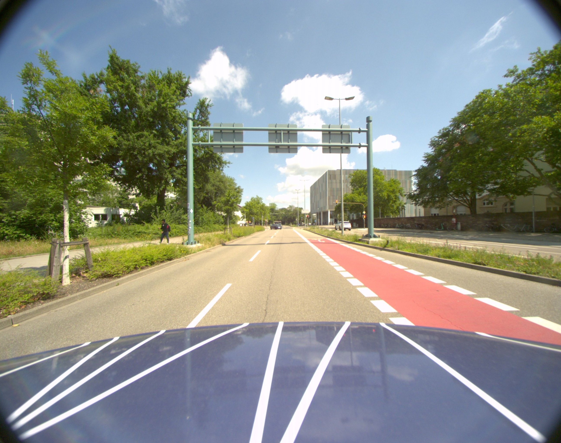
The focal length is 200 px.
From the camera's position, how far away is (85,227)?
14100mm

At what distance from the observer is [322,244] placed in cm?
1350

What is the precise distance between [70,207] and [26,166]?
38.5ft

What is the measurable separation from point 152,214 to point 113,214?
1527cm

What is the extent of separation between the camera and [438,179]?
84.8 ft

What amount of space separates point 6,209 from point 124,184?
577 inches

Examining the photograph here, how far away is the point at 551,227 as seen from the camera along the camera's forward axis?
19.3 metres

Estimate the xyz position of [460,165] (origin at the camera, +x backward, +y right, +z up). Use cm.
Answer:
(-2173, 1972, 637)

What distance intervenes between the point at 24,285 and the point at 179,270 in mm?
3679

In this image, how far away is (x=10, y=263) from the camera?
7781mm

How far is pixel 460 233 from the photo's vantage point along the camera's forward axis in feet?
74.5

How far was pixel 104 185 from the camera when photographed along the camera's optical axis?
5.41m

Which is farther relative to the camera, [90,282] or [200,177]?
[200,177]

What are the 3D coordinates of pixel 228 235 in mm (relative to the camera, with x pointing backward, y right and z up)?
(-17394, -4678, -1040)

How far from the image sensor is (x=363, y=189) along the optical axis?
4948 cm

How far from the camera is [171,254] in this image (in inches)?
319

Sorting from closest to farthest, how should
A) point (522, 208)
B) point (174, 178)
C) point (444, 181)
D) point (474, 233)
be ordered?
point (174, 178) < point (474, 233) < point (444, 181) < point (522, 208)

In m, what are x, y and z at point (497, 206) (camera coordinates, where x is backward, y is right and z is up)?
(-38.50, 42.21, 3.31)

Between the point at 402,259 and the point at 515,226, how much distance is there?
25.6 metres

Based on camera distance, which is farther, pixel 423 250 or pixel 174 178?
pixel 174 178

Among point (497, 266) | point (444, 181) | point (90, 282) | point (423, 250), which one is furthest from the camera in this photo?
point (444, 181)

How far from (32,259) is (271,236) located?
16675 millimetres

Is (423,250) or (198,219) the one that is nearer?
(423,250)
